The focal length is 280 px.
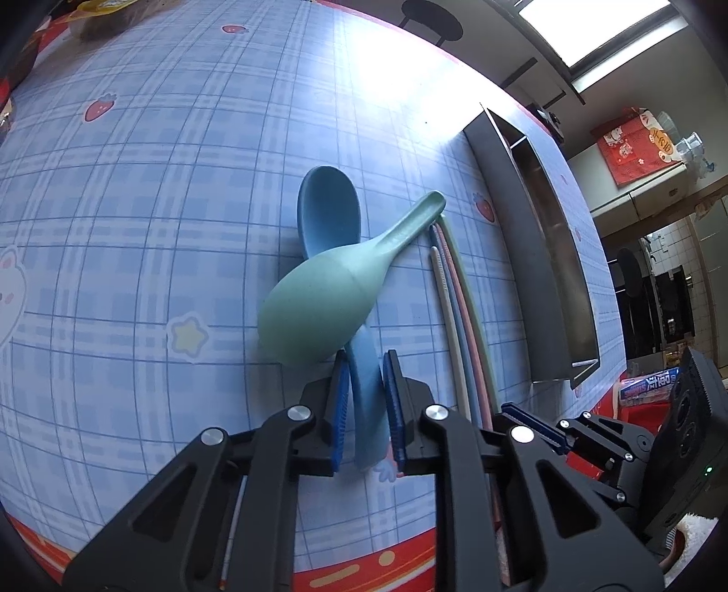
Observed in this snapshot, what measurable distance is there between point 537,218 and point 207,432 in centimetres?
24.8

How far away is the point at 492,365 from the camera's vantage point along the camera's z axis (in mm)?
177

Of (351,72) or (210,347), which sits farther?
(351,72)

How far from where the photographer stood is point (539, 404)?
0.196m

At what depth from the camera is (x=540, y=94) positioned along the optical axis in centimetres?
105.0

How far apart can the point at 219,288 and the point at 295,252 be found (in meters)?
0.041

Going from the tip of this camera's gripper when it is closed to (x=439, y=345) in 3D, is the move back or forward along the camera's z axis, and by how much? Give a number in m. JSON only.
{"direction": "forward", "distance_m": 0.029}

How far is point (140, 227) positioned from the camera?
0.099 metres

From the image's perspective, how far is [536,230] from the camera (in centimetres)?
19.3

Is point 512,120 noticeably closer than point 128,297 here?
No

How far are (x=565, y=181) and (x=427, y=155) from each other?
446 millimetres

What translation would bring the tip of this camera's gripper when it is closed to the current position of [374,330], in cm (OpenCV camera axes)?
(0.5, -1.5, 1.2)

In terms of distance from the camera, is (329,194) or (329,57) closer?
(329,194)

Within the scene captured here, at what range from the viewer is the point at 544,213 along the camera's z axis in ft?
0.851

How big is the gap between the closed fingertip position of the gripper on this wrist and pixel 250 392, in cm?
5.4

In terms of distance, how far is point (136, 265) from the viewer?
0.312 ft

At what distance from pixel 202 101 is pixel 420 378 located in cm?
22.1

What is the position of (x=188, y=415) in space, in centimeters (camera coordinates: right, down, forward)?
(-7.2, 5.1, 9.1)

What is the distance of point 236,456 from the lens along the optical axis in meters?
0.063

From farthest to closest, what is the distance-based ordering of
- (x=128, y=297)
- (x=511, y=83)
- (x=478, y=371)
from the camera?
(x=511, y=83)
(x=478, y=371)
(x=128, y=297)

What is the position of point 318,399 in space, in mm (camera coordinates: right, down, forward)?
(-15, 36, 88)

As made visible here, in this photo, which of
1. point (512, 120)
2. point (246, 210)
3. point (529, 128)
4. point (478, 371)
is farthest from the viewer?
point (529, 128)

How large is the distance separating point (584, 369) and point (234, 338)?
26.5 cm

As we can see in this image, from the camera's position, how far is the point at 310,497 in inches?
4.03

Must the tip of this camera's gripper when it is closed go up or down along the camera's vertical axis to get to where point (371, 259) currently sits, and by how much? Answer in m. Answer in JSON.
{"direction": "up", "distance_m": 0.049}

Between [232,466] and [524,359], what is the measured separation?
8.52 inches

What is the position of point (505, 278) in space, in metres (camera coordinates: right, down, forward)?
(0.118, -0.012, 0.212)
